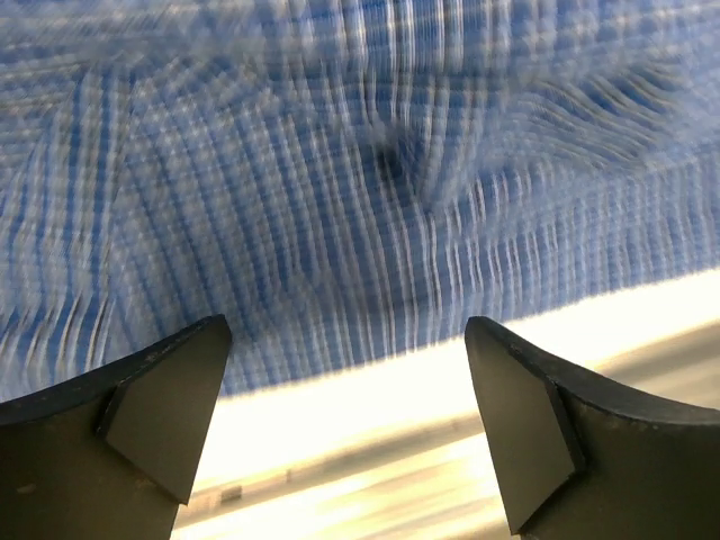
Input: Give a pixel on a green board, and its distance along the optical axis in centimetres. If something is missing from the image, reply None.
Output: None
Input: Is it the case that the spot at (38, 425) is closer to the camera than the checked cloth located at (338, 191)? If something is missing from the image, reply None.
Output: Yes
Input: Quick sanity check: the spot at (235, 34) more than 20 cm out from the camera?
Output: No
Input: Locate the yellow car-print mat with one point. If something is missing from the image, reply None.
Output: None
Input: Camera distance of the spot at (240, 124) (centimetres)? Leave out the unit.
Output: 13.6
